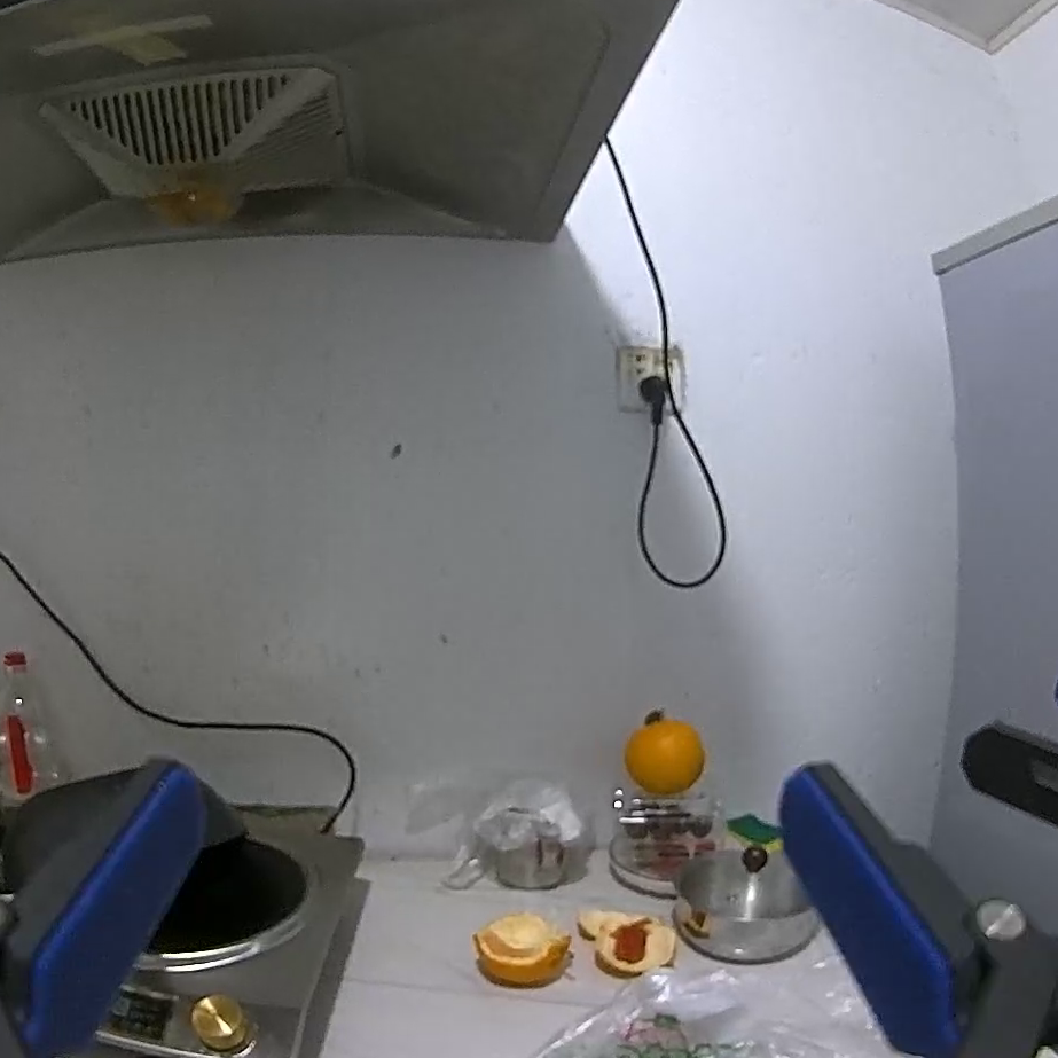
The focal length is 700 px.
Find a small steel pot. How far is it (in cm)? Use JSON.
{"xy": [741, 910], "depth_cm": 61.4}
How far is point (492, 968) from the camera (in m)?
0.589
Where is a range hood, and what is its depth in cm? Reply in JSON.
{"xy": [225, 84], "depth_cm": 54.6}
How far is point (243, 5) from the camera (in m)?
0.399
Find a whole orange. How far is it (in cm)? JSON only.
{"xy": [663, 752], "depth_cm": 76.3}
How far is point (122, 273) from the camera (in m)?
0.822
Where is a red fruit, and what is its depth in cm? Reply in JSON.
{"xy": [628, 941], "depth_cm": 62.1}
